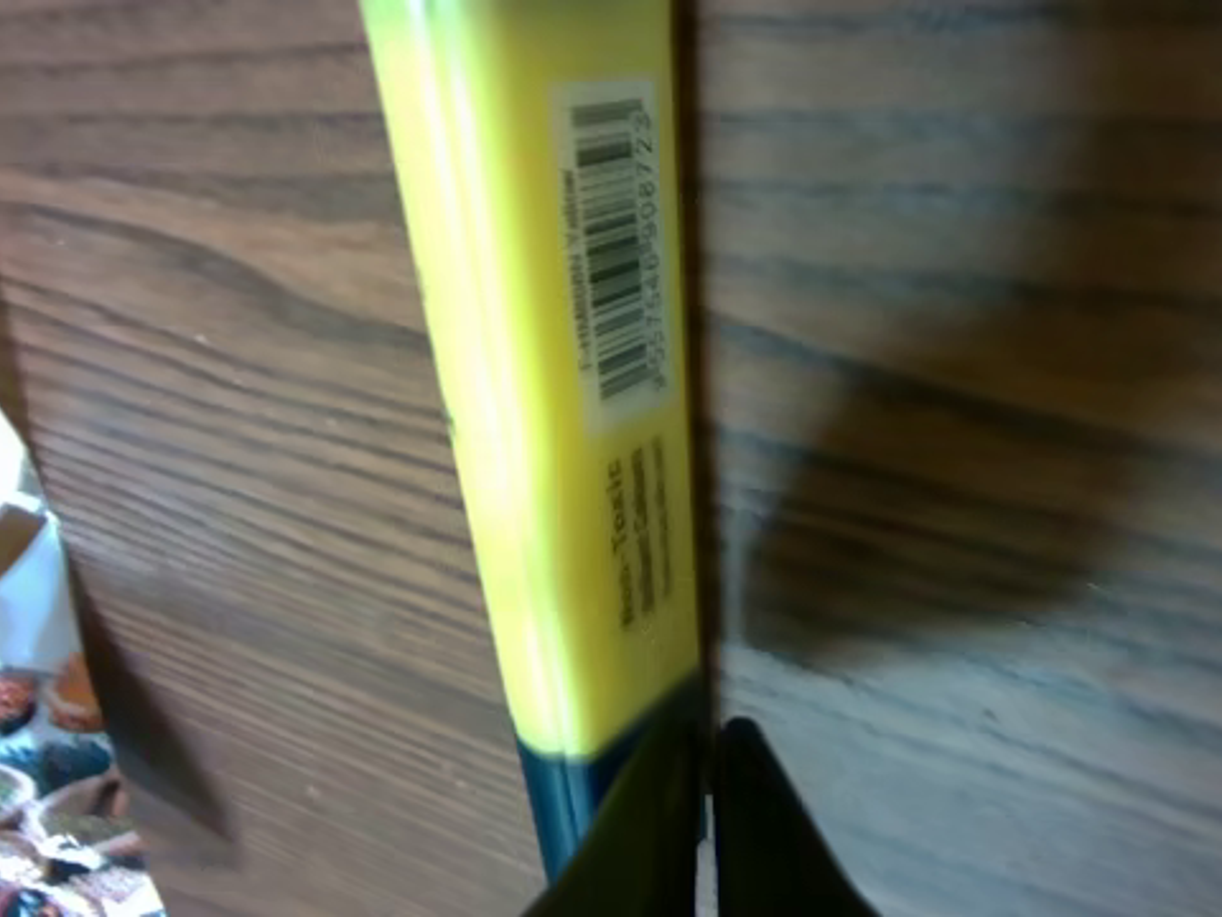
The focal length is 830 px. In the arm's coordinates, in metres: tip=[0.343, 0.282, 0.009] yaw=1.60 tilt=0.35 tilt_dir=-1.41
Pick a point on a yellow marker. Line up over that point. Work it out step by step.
Yellow marker: pixel (525, 80)
Where the gripper would land: (752, 672)
Error right in the image: about -0.014 m
Error up in the image: about 0.071 m
Image right, in the arm's axes = (cos(yaw), sin(yaw)) = (cos(1.60), sin(1.60)) = (-0.029, 1.000)
Image up, in the arm's axes = (-sin(yaw), cos(yaw)) = (-1.000, -0.029)
Move = error right * image right + error up * image up = -0.014 * (-0.029, 1.000) + 0.071 * (-1.000, -0.029) = (-0.071, -0.016) m
Goal = tip + move = (0.343, 0.282) + (-0.071, -0.016) = (0.272, 0.266) m
Length of the move = sqrt((-0.071)^2 + (-0.016)^2) = 0.073 m
Lined up before the move (within 0.02 m)? 0.073 >= 0.02, so no
